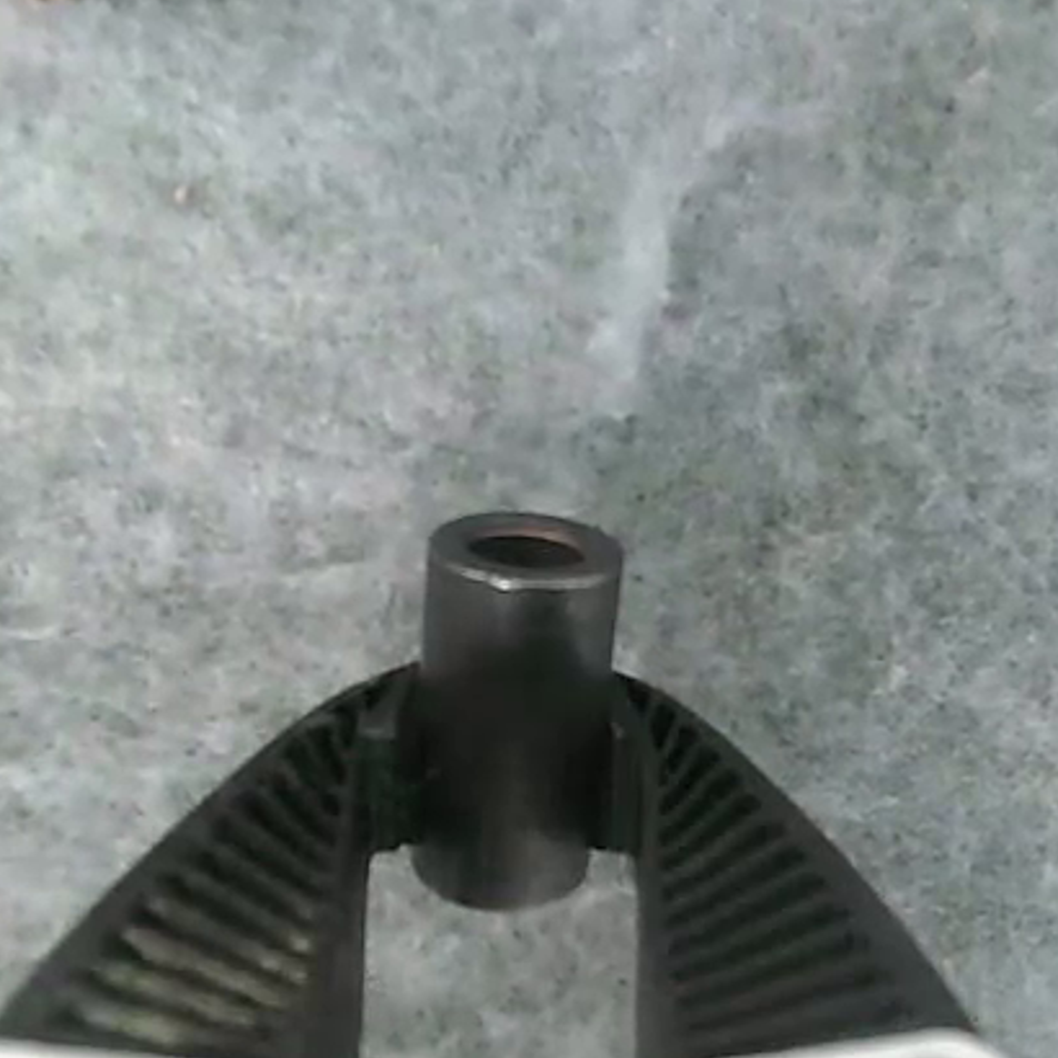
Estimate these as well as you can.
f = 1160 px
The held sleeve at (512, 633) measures 20 millimeters across.
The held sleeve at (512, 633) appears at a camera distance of 110 millimeters.
